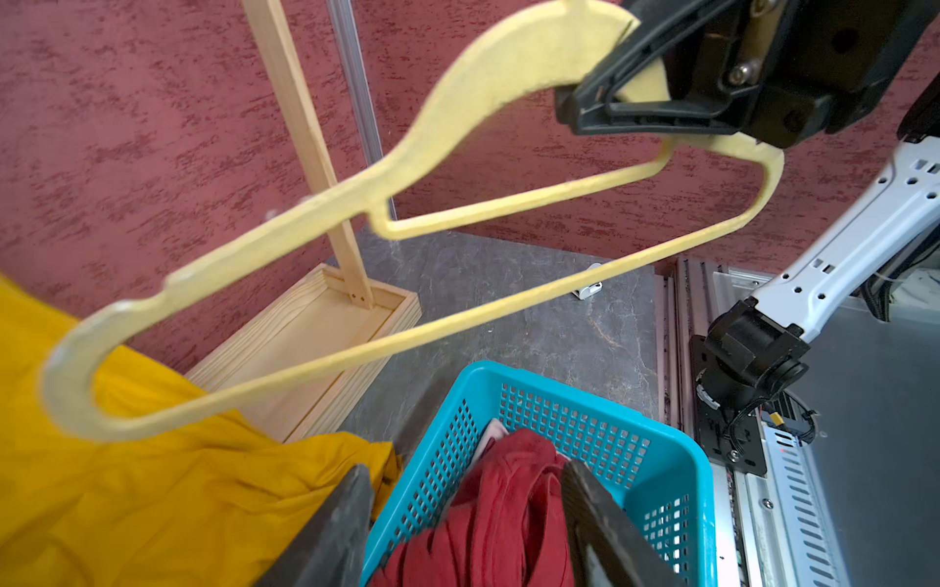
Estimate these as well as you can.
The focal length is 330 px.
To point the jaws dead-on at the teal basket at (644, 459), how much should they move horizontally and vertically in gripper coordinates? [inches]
It's 8 inches to the right and 9 inches down in the gripper's frame.
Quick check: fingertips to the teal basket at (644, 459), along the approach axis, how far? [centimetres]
Roughly 18 centimetres.
